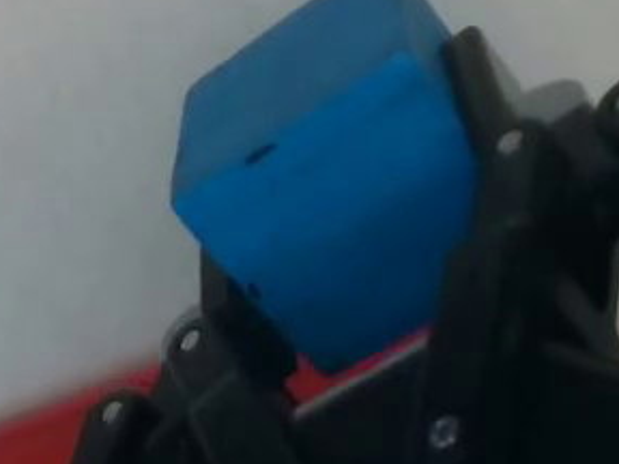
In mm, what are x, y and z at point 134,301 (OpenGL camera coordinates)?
(-60, -24, -443)

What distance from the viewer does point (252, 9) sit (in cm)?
39.8

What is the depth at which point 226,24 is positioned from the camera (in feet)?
1.312

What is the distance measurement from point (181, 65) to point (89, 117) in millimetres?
34

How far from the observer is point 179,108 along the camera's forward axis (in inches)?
16.18

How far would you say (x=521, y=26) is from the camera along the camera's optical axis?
0.403 m

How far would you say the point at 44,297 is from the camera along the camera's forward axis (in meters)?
0.441

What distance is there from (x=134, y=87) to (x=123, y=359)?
0.102 m

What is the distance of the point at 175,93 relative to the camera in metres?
0.409

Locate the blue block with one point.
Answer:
[319, 190]

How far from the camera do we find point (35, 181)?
42.2 cm

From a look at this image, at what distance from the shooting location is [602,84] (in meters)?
0.411

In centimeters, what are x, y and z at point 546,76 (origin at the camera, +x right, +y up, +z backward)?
(7.1, 4.6, -40.9)
